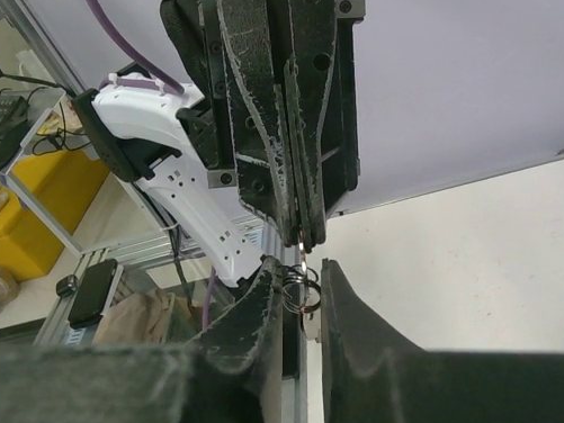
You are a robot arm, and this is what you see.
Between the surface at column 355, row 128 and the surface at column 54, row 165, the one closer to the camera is the surface at column 355, row 128.
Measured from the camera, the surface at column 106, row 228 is 2.73 m away.
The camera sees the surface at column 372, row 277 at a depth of 0.73 m.
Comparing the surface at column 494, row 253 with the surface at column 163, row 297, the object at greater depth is the surface at column 163, row 297.
